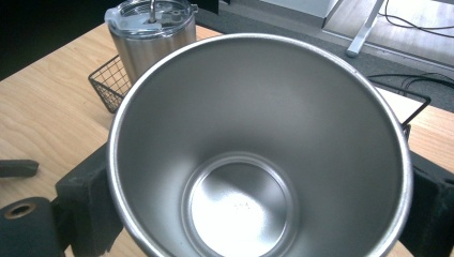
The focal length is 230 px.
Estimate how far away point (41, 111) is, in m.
0.382
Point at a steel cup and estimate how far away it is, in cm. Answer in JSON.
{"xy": [257, 150], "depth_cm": 11.0}
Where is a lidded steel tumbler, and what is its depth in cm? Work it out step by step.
Position in the image: (150, 36)
Edge pixels: (116, 48), (194, 15)
Apparent size = √((194 − 116)² + (48 − 15)²) = 85 px
Actual size ≈ 8.5 cm
Depth = focal length × actual size ÷ apparent size = 230 × 8.5 ÷ 85 = 23.0 cm
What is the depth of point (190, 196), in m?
0.102
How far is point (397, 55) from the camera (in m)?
1.494
